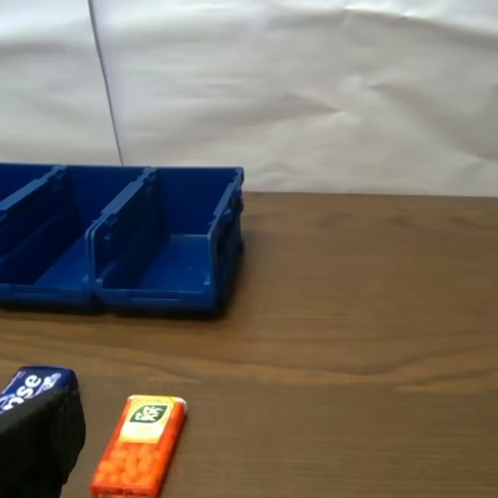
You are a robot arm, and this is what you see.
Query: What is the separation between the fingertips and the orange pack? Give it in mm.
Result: 194
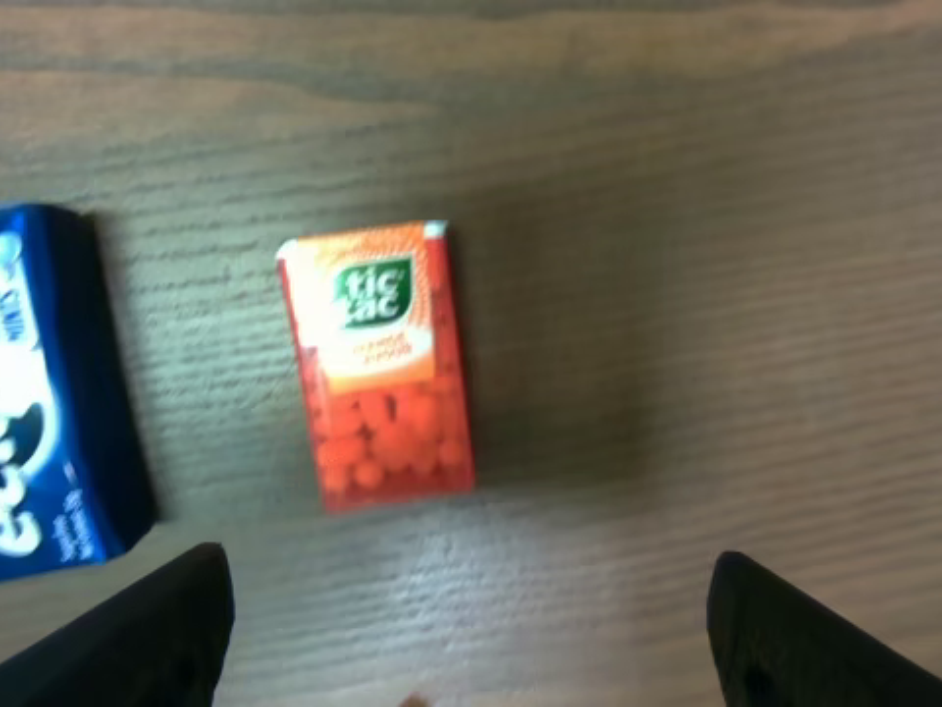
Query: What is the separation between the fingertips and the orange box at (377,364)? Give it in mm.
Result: 59
